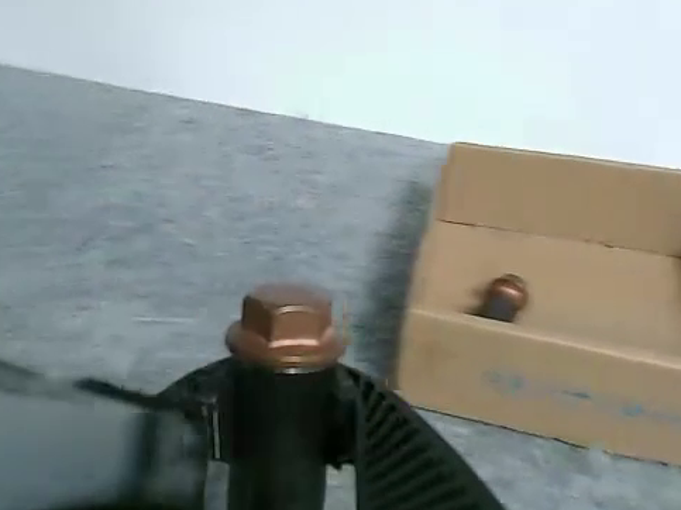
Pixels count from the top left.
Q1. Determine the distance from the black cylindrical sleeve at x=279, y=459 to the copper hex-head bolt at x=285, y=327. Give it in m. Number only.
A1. 0.024

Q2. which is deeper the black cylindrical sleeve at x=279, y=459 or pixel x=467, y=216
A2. pixel x=467, y=216

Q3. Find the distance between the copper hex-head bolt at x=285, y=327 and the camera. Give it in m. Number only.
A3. 0.108

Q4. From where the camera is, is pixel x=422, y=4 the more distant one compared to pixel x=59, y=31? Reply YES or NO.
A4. NO

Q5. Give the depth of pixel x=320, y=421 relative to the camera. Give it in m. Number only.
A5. 0.113

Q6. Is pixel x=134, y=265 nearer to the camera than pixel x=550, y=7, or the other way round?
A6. pixel x=134, y=265

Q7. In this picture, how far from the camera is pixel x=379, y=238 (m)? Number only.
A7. 0.366

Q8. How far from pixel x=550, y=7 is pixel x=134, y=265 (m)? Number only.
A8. 0.293

